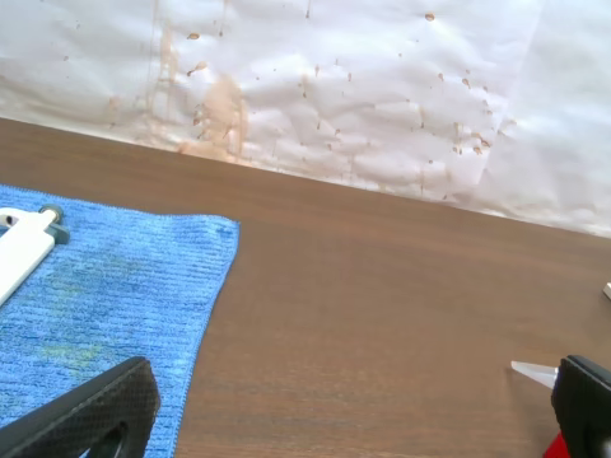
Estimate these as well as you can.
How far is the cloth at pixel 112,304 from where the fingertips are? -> 282 millimetres.
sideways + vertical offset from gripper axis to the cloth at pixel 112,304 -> 190 millimetres to the left and 116 millimetres down.
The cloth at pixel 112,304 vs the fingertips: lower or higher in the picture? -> Higher.
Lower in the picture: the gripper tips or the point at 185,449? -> The point at 185,449.
